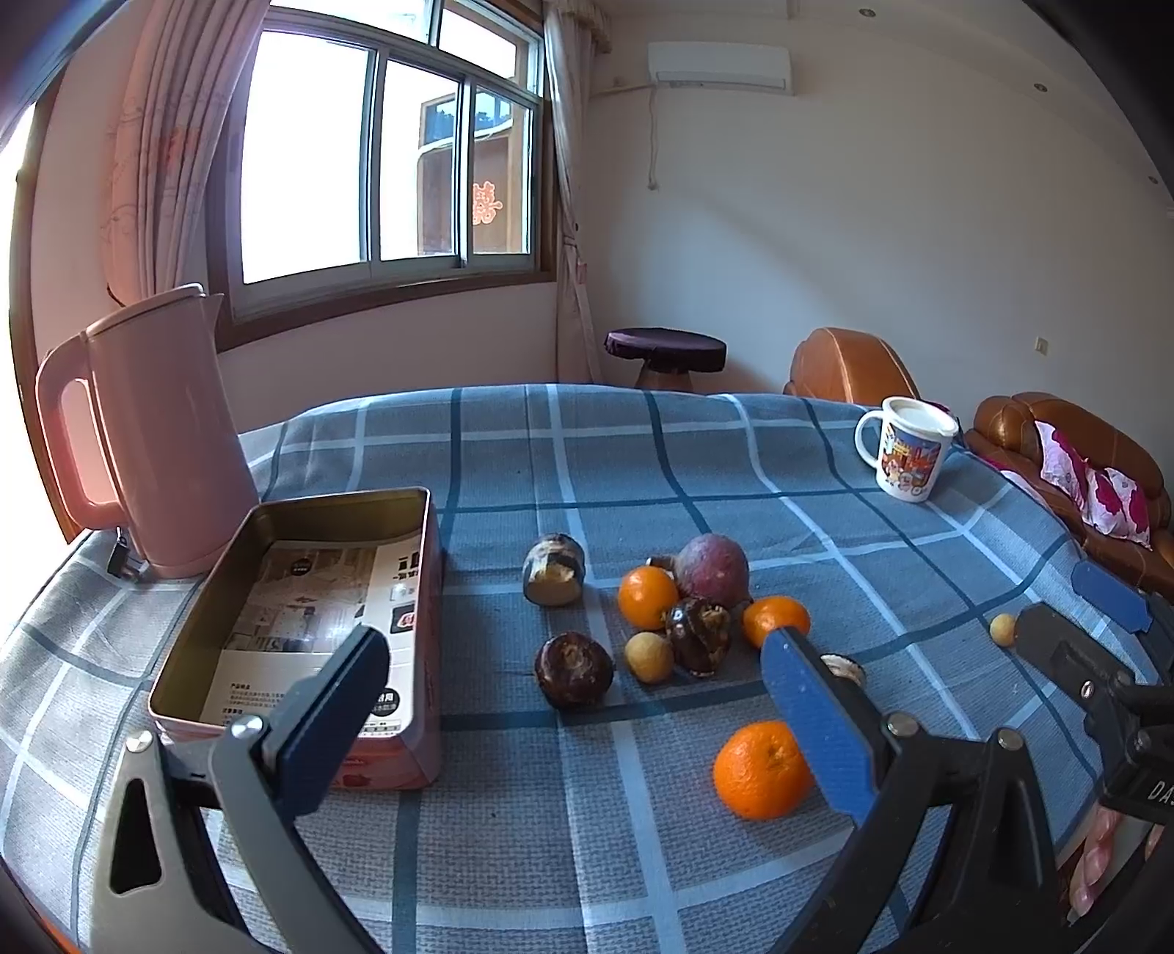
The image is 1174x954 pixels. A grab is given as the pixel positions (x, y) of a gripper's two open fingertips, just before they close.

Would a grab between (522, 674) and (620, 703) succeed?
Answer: Yes

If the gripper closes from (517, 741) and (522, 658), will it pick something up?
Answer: No

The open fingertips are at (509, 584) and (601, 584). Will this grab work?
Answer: Yes

